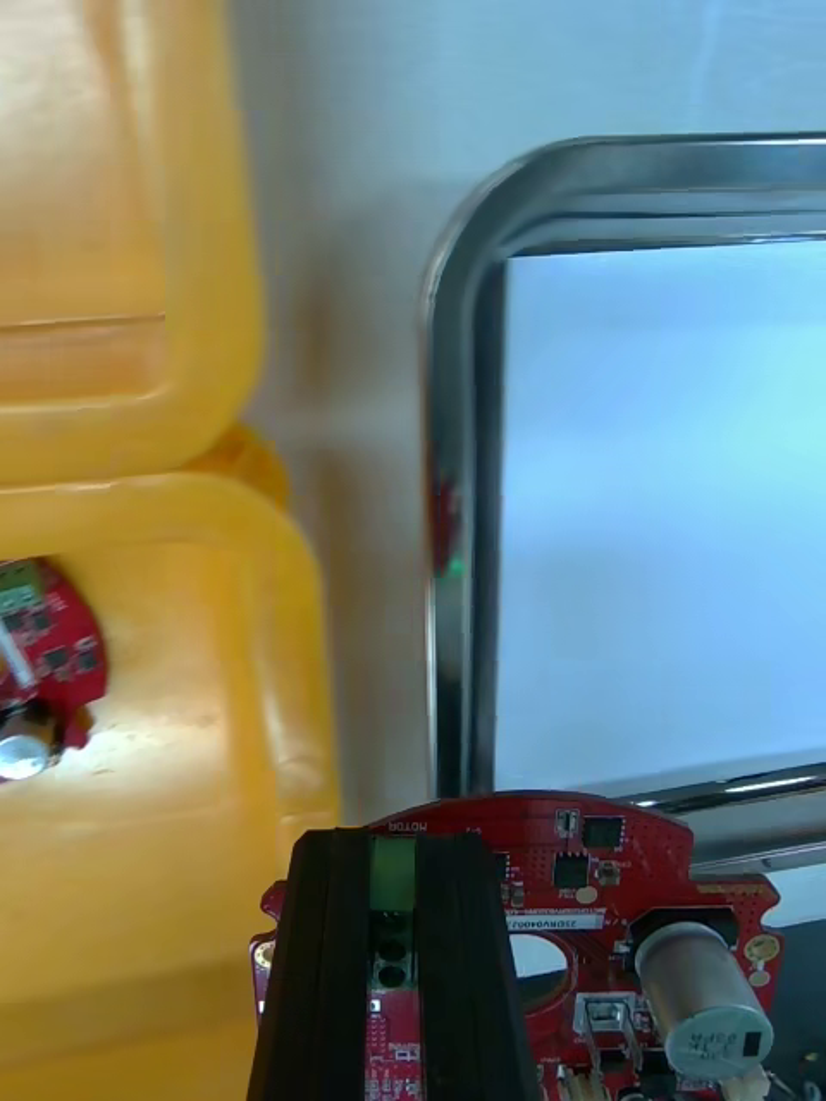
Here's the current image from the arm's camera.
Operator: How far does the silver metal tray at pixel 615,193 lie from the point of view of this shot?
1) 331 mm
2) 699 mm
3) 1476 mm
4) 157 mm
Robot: 4)
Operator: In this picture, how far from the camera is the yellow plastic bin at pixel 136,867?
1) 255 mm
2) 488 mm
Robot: 1)
